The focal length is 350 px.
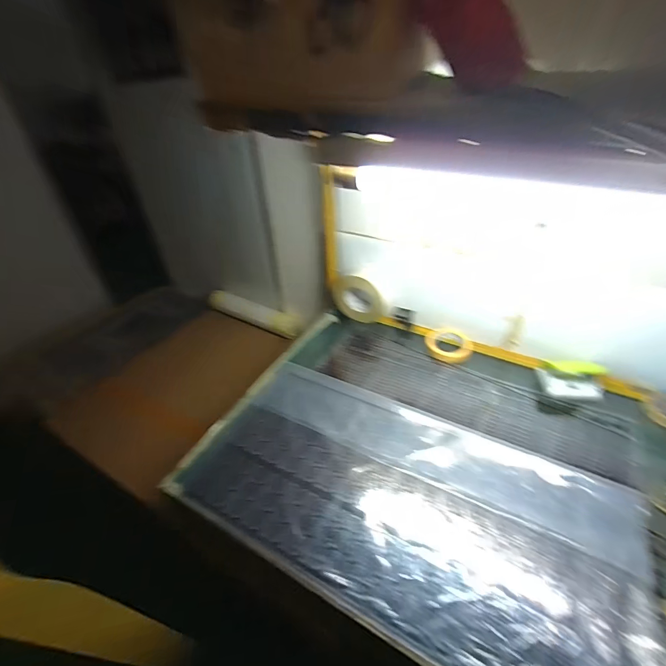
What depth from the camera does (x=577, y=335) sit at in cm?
100.8

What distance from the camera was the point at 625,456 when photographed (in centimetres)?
62.7

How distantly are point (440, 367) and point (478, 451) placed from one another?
219 millimetres

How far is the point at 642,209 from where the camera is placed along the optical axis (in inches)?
30.74

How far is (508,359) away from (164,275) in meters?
1.534

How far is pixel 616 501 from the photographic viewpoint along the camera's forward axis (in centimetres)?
56.5

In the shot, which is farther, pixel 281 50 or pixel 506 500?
pixel 506 500

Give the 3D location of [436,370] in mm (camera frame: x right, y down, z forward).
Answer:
(240, 88, 806)

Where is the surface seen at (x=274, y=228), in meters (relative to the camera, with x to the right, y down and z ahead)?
(-0.191, -0.340, 1.137)

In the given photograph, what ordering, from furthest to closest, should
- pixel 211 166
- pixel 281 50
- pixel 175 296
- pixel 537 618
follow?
pixel 175 296
pixel 211 166
pixel 537 618
pixel 281 50

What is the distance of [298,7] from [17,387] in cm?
123.0

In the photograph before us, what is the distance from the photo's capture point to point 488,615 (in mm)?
466

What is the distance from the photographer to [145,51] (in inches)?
49.62

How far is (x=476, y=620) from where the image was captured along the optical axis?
0.461 m

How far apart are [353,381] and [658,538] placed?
56.3cm

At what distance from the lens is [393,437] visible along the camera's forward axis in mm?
677

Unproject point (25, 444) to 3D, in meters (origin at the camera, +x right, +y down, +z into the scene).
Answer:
(-0.907, 0.330, 1.030)

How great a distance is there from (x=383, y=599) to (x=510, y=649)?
16.1cm

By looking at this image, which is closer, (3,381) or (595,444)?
(595,444)

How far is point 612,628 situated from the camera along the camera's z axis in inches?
17.71

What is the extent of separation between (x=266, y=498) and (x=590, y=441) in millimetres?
616

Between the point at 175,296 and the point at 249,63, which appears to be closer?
the point at 249,63

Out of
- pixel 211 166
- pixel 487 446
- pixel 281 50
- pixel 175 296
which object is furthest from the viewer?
pixel 175 296
